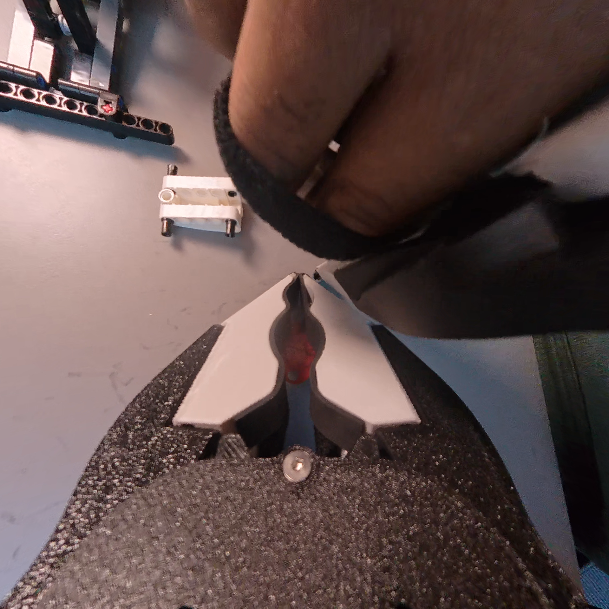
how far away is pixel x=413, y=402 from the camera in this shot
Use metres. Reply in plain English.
The distance from the camera to pixel x=413, y=402 is 0.069 m.
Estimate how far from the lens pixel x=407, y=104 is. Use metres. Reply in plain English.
As far as I can tell, pixel x=407, y=104 is 0.036 m from the camera.
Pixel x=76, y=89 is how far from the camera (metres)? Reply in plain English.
The picture puts pixel x=76, y=89 at a depth of 0.121 m.
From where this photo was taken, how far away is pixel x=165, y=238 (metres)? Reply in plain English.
The estimated depth of pixel x=165, y=238 from the camera is 0.136 m.
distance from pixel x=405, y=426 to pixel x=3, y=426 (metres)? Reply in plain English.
From pixel x=405, y=426 to pixel x=3, y=426 it is 0.150 m.
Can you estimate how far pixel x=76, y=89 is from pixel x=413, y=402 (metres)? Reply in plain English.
The real-world distance between pixel x=413, y=402 and pixel x=76, y=89 is approximately 0.196 m.
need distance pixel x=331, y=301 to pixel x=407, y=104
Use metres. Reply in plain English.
A string stretched from pixel x=331, y=301 to pixel x=407, y=104 would measure 0.080 m.
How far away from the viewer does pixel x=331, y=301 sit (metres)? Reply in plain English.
The depth of pixel x=331, y=301 is 0.111 m.
